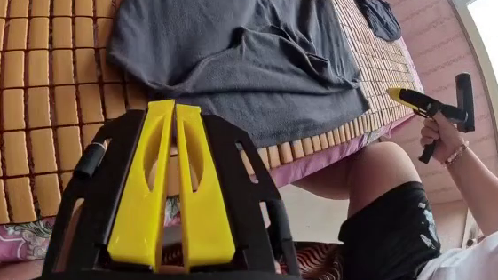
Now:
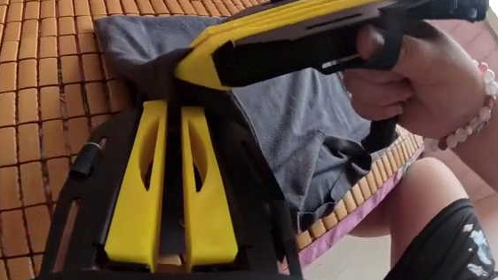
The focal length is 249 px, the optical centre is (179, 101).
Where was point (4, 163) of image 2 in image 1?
[58, 45]
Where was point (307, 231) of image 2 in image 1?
[289, 152]
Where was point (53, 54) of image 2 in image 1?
out of view
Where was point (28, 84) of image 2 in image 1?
out of view
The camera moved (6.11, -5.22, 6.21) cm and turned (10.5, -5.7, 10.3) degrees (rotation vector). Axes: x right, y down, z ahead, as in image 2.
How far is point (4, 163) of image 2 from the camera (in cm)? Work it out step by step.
Match in image 1: (58, 45)
Lens distortion: too large to triangulate
Estimated depth ~ 20.7 cm
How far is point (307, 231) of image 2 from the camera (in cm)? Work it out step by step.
Match in image 1: (289, 152)
Lens distortion: too large to triangulate
Estimated depth ~ 25.3 cm
